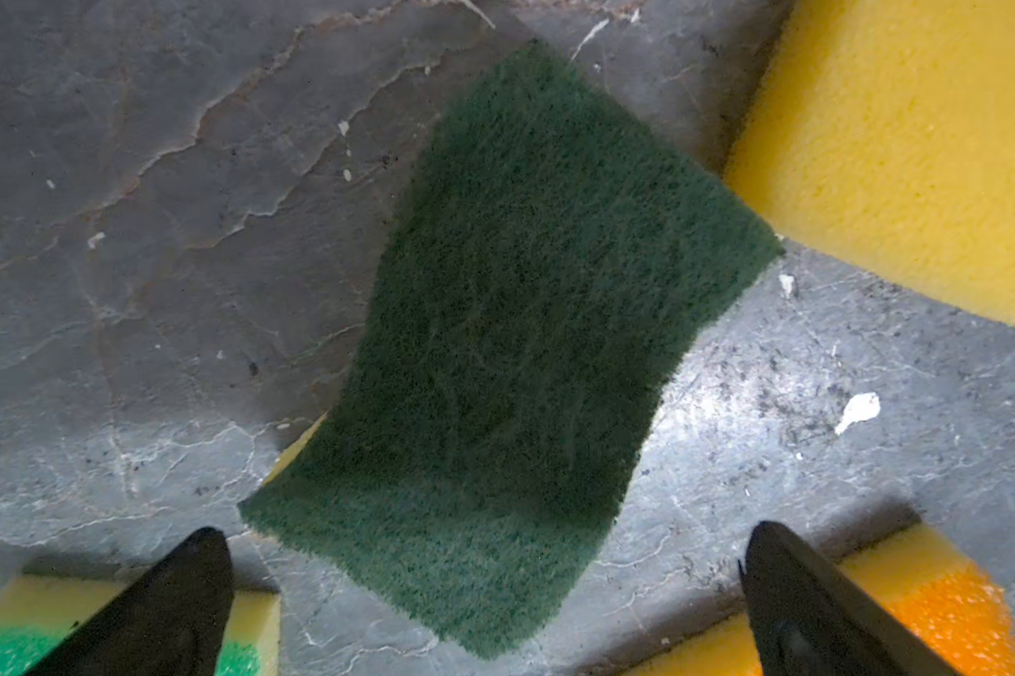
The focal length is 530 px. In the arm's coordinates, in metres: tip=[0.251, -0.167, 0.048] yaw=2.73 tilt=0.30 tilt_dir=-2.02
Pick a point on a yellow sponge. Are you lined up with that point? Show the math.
Yellow sponge: pixel (1013, 31)
Where the gripper would land: (483, 509)
Gap right in the image: about 0.094 m
Gap up in the image: about 0.088 m
Image right, in the arm's axes = (cos(yaw), sin(yaw)) = (cos(2.73), sin(2.73)) = (-0.916, 0.400)
Image up, in the arm's axes = (-sin(yaw), cos(yaw)) = (-0.400, -0.916)
Move = gap right * image right + gap up * image up = 0.094 * (-0.916, 0.400) + 0.088 * (-0.400, -0.916) = (-0.121, -0.043) m
Target = tip + move = (0.251, -0.167) + (-0.121, -0.043) = (0.130, -0.210) m
Length of the move = sqrt((-0.121)^2 + (-0.043)^2) = 0.128 m
Lined up (within 0.02 m)? 0.128 >= 0.02, so no
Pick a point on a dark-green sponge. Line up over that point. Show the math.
Dark-green sponge: pixel (571, 248)
Where the gripper would land: (483, 509)
Gap right in the image: about 0.017 m
Gap up in the image: about 0.051 m
Image right, in the arm's axes = (cos(yaw), sin(yaw)) = (cos(2.73), sin(2.73)) = (-0.916, 0.400)
Image up, in the arm's axes = (-sin(yaw), cos(yaw)) = (-0.400, -0.916)
Move = gap right * image right + gap up * image up = 0.017 * (-0.916, 0.400) + 0.051 * (-0.400, -0.916) = (-0.036, -0.040) m
Target = tip + move = (0.251, -0.167) + (-0.036, -0.040) = (0.215, -0.207) m
Length of the move = sqrt((-0.036)^2 + (-0.040)^2) = 0.054 m
Lined up before moving (within 0.02 m)? 0.054 >= 0.02, so no
